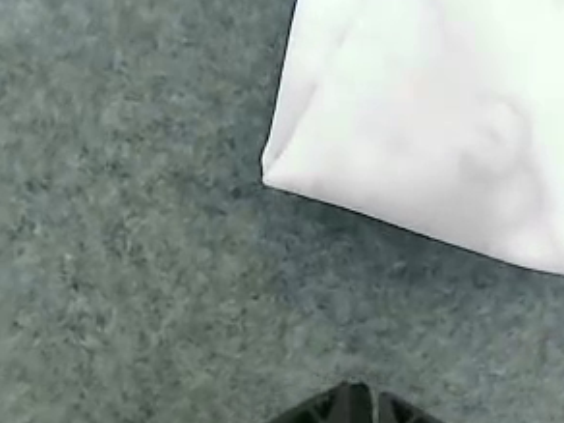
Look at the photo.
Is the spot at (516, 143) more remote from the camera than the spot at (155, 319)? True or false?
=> false
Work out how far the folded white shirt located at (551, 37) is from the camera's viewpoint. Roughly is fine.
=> 245 mm
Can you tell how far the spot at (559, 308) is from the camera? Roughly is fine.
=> 291 mm
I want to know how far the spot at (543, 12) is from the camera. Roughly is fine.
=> 246 mm
